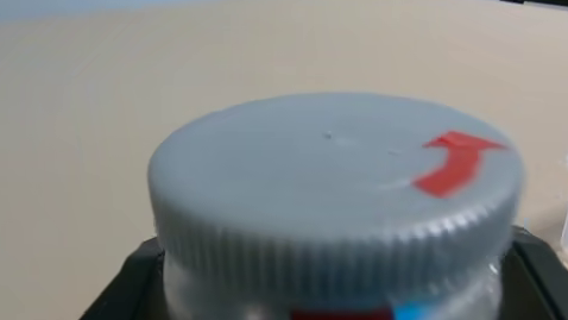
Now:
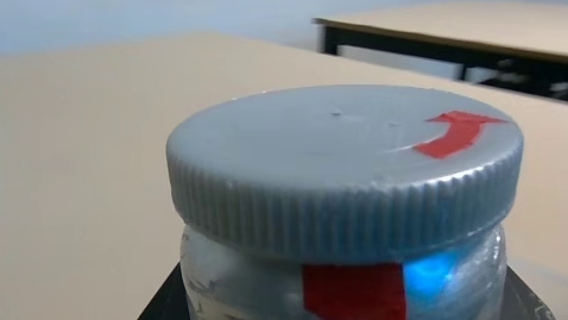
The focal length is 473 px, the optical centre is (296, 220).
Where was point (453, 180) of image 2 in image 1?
moved
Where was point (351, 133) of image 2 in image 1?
moved
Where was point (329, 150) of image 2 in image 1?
moved
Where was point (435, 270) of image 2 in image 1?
moved
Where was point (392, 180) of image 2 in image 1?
moved
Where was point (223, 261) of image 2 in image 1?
moved
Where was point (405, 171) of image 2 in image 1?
moved
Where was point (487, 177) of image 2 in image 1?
on the gripper
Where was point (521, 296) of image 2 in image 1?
on the gripper
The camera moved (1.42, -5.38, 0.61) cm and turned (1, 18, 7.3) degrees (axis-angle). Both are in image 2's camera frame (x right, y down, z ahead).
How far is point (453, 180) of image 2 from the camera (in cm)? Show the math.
In image 1: it moved, so can't triangulate
Depth ≈ 6.2 cm
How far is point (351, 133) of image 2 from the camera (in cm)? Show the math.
In image 1: it moved, so can't triangulate
Depth ≈ 7.6 cm
